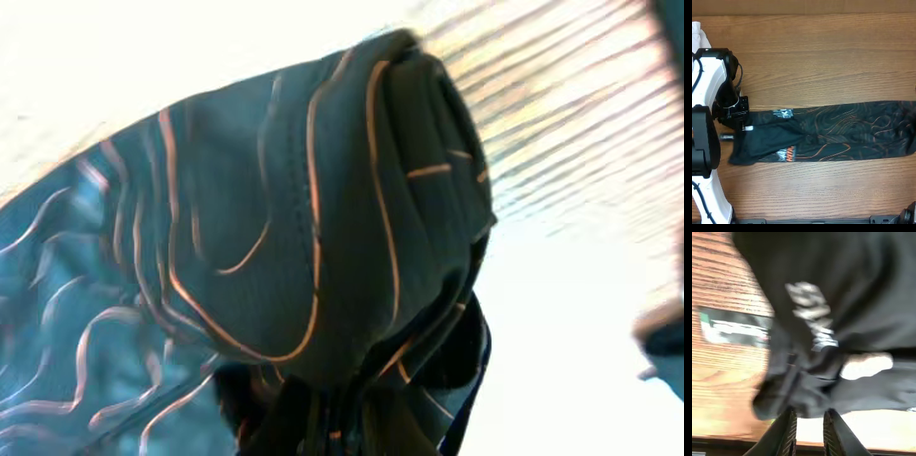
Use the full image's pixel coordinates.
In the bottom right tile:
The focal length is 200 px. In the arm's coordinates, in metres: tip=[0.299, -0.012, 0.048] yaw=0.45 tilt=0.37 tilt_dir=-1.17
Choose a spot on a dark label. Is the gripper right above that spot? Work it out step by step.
Dark label: pixel (733, 327)
Where the gripper would land: (812, 332)
Offset right in the image ≈ -0.052 m
Offset up in the image ≈ 0.002 m
Image right, in the arm's axes = (cos(yaw), sin(yaw)) = (cos(0.45), sin(0.45)) = (0.900, 0.435)
Image up, in the arm's axes = (-sin(yaw), cos(yaw)) = (-0.435, 0.900)
Move = offset right × image right + offset up × image up = -0.052 × (0.900, 0.435) + 0.002 × (-0.435, 0.900) = (-0.048, -0.021) m
Target = tip + move = (0.299, -0.012) + (-0.048, -0.021) = (0.251, -0.033) m
Length of the move = √((-0.048)² + (-0.021)²) = 0.052 m
Lined up (within 0.02 m)? 0.052 ≥ 0.02, so no
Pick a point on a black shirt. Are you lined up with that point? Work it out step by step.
Black shirt: pixel (892, 282)
Where the gripper would land: (812, 332)
Offset right in the image ≈ 0.041 m
Offset up in the image ≈ 0.039 m
Image right, in the arm's axes = (cos(yaw), sin(yaw)) = (cos(0.45), sin(0.45)) = (0.900, 0.435)
Image up, in the arm's axes = (-sin(yaw), cos(yaw)) = (-0.435, 0.900)
Move = offset right × image right + offset up × image up = 0.041 × (0.900, 0.435) + 0.039 × (-0.435, 0.900) = (0.020, 0.053) m
Target = tip + move = (0.299, -0.012) + (0.020, 0.053) = (0.319, 0.041) m
Length of the move = √(0.020² + 0.053²) = 0.057 m
Lined up (within 0.02 m)? 0.057 ≥ 0.02, so no
